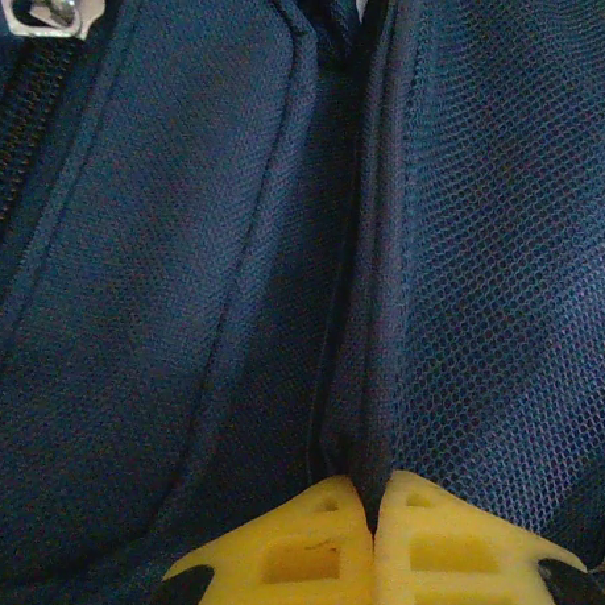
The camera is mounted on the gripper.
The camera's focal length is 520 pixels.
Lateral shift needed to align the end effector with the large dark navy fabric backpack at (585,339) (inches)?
Right: 1.7 in.

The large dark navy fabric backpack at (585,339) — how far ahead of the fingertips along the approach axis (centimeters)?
Around 2.5 cm.

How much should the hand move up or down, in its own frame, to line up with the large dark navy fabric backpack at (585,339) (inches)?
Up: 0.8 in.

